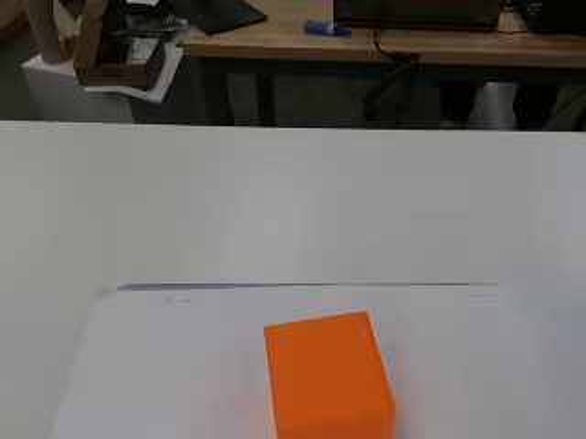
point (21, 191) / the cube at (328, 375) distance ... 0.581 m
